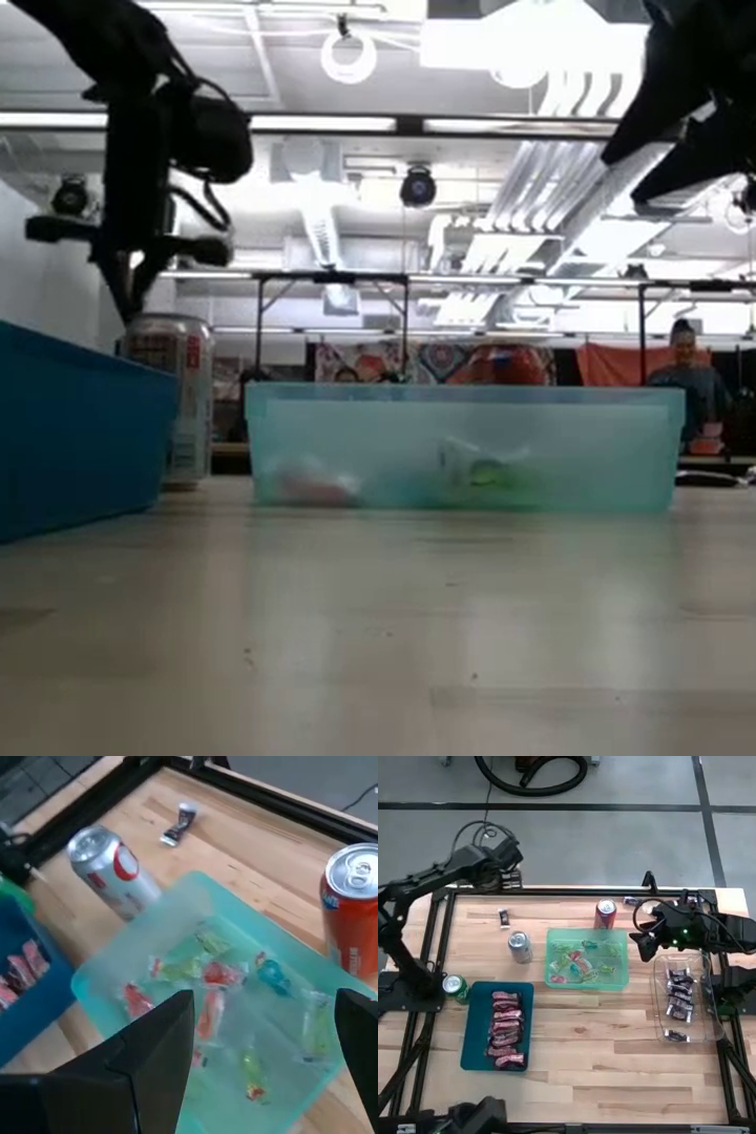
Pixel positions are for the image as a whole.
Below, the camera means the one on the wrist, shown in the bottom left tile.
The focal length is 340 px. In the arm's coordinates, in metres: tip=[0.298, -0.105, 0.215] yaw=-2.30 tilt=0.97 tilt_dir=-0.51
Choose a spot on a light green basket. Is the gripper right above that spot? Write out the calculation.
Light green basket: pixel (209, 1018)
Going straight down, the gripper lands at: (330, 1105)
Error right in the picture ≈ -0.108 m
Error up in the picture ≈ 0.083 m
Picture right, in the arm's axes = (cos(yaw), sin(yaw)) = (cos(-2.30), sin(-2.30)) = (-0.666, -0.746)
Picture up, in the arm's axes = (-sin(yaw), cos(yaw)) = (0.746, -0.666)
Move = error right * picture right + error up * picture up = -0.108 * (-0.666, -0.746) + 0.083 * (0.746, -0.666) = (0.134, 0.025) m
New position = tip + move = (0.298, -0.105) + (0.134, 0.025) = (0.432, -0.080) m
Length of the move = sqrt(0.134^2 + 0.025^2) = 0.136 m
Lined up (within 0.02 m)? 0.136 >= 0.02, so no
